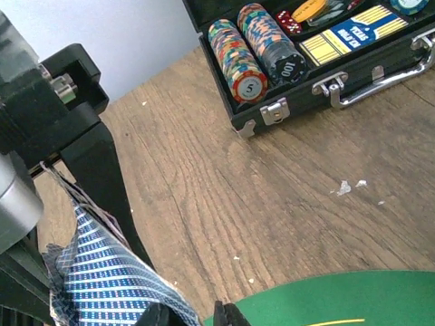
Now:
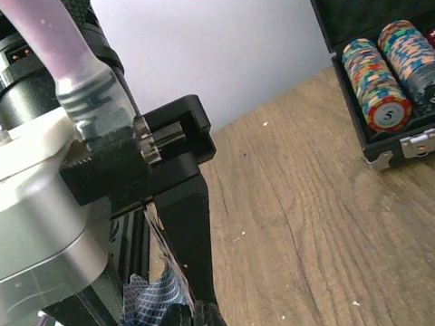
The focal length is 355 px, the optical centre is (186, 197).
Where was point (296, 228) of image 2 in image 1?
[180, 199]
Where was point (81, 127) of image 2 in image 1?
moved
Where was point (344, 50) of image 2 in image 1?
[209, 29]
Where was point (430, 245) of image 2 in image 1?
[290, 198]
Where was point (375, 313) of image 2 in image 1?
[252, 263]
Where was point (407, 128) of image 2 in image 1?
[264, 98]
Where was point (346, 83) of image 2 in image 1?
[213, 60]
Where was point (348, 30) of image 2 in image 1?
[211, 11]
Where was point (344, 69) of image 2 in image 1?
[211, 47]
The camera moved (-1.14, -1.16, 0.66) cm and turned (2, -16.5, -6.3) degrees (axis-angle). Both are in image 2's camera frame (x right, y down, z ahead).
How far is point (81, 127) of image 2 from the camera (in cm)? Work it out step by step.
In image 1: it moved, so can't triangulate
Depth by eye ~ 7.0 cm
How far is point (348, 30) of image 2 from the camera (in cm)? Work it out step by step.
In image 1: (211, 11)
Lens distortion: small
Corrected for the turn = (211, 11) rotated by (-2, 16.5, 6.3) degrees = (339, 24)
Shift in x = 339 - 348 = -9 px, too small to triangulate
Depth by eye ~ 45.7 cm
